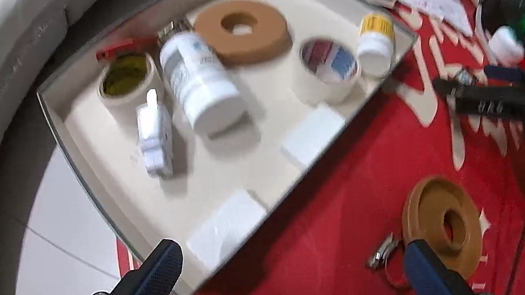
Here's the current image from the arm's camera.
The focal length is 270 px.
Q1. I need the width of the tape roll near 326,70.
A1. 0.046m

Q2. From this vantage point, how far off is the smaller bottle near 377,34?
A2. 0.202m

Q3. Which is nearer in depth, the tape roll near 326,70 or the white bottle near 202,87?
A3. the white bottle

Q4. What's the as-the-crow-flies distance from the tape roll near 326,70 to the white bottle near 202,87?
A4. 0.113m

